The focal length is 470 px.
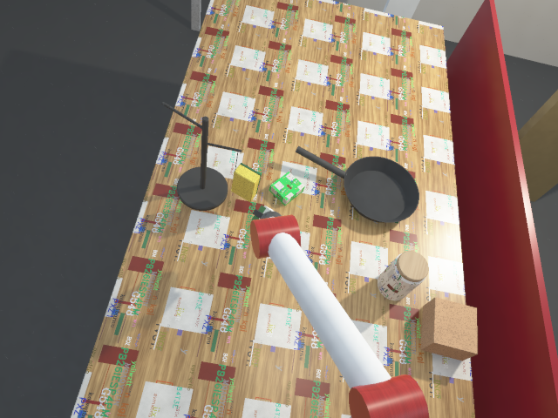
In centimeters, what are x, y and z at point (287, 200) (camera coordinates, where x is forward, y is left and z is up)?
(136.4, -2.5, 2.4)

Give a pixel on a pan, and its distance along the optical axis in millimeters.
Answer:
[376,187], 1471 millimeters

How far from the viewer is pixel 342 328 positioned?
707mm

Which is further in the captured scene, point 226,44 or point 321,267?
point 226,44

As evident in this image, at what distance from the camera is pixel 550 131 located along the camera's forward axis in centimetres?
225.7

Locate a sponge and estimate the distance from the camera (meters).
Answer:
(246, 182), 1.216 meters

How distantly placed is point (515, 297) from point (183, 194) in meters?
0.963

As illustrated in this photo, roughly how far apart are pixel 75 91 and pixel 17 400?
63.73 inches

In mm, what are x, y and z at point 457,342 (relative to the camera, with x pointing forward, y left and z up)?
(1175, -450, -338)

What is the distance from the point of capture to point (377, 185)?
4.838 feet

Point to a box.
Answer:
(286,188)

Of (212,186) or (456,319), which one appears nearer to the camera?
(456,319)

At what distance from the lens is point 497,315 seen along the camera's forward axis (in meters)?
1.337

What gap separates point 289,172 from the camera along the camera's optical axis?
141.3 cm

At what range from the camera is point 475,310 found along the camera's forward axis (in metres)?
1.229

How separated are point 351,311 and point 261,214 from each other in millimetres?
400

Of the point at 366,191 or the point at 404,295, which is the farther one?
the point at 366,191

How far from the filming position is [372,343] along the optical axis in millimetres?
1220

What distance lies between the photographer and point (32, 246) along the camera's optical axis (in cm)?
213.5

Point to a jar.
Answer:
(403,275)

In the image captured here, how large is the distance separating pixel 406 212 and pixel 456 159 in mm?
538
